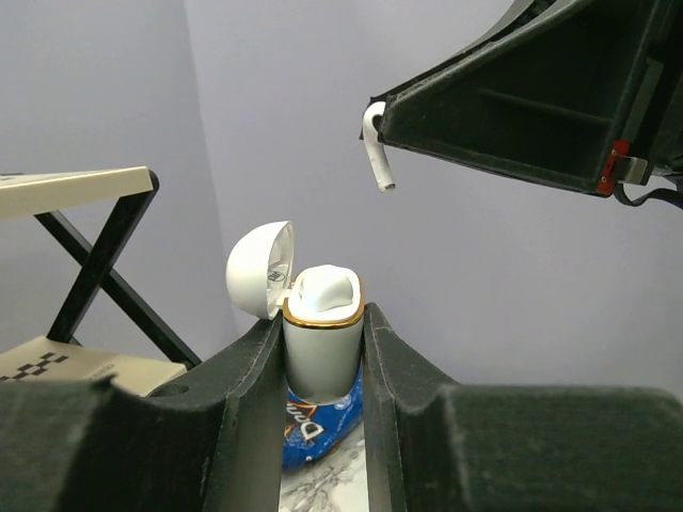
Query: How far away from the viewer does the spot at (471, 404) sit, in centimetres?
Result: around 3.4 centimetres
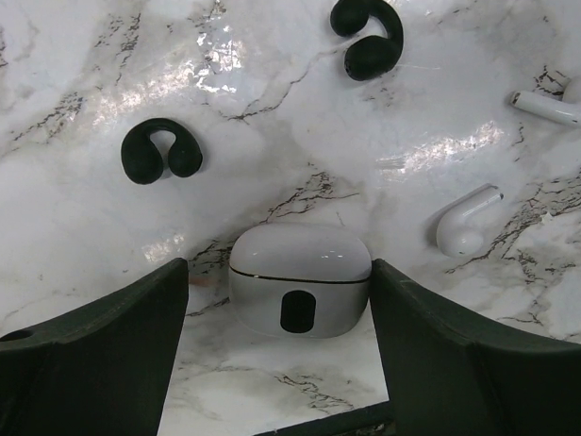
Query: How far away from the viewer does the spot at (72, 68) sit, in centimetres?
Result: around 12.9 centimetres
